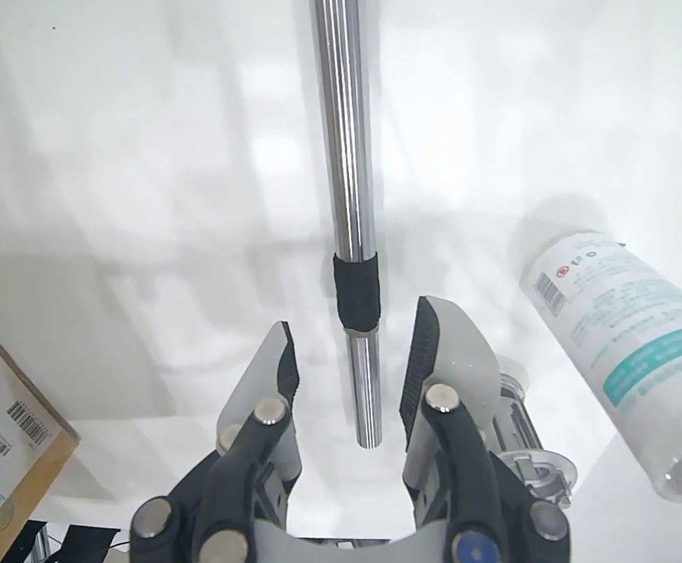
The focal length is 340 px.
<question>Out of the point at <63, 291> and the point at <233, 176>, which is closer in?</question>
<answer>the point at <233, 176></answer>
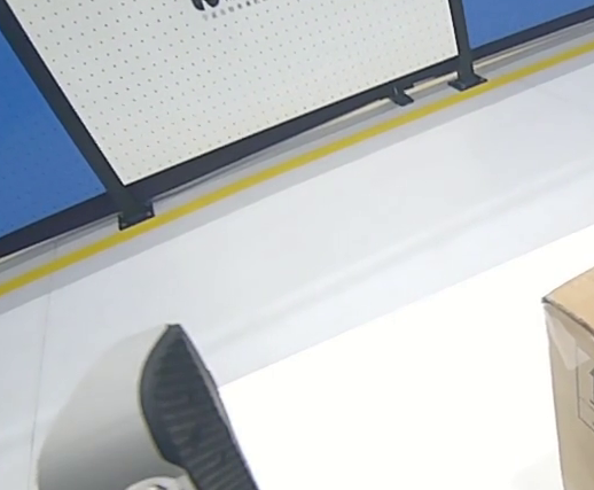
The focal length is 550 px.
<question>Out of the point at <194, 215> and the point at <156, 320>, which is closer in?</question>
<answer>the point at <156, 320></answer>
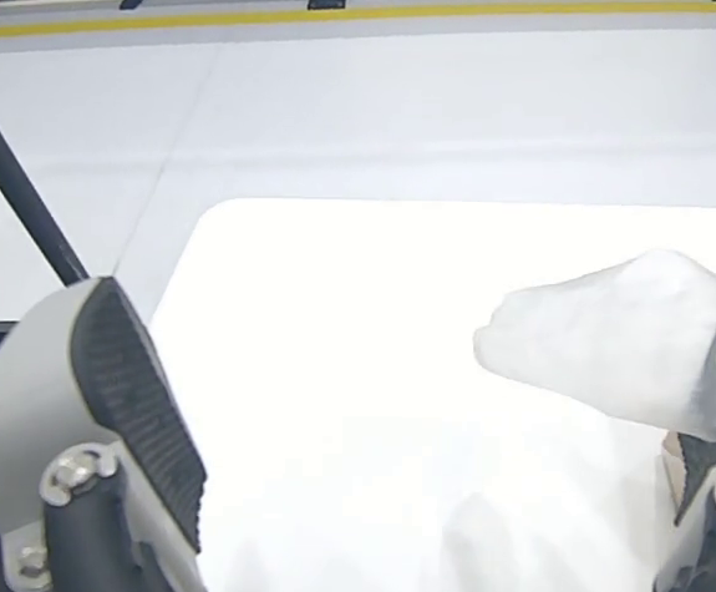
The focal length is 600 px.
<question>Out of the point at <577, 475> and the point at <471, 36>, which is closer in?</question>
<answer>the point at <577, 475></answer>
